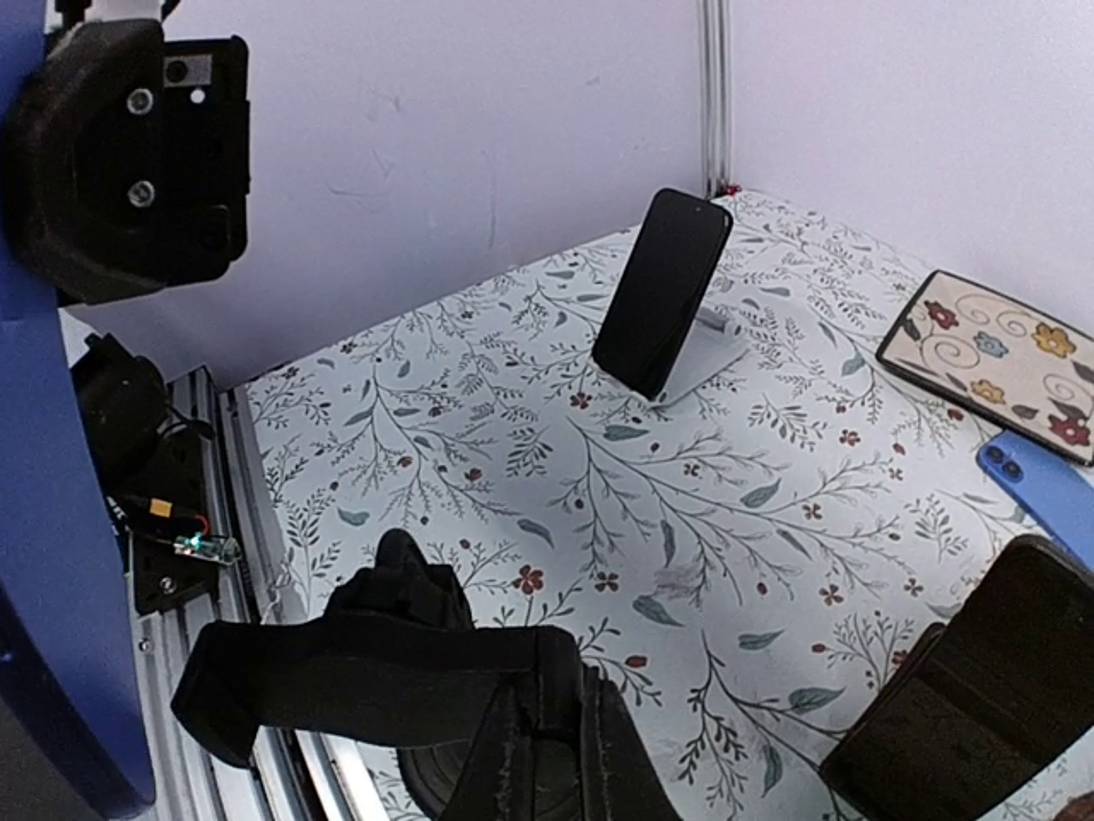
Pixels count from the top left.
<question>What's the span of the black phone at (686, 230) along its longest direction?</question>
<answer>14.6 centimeters</answer>
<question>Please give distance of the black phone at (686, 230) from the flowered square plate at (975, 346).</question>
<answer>30.3 centimeters</answer>
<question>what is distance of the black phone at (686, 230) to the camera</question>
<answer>39.0 centimeters</answer>
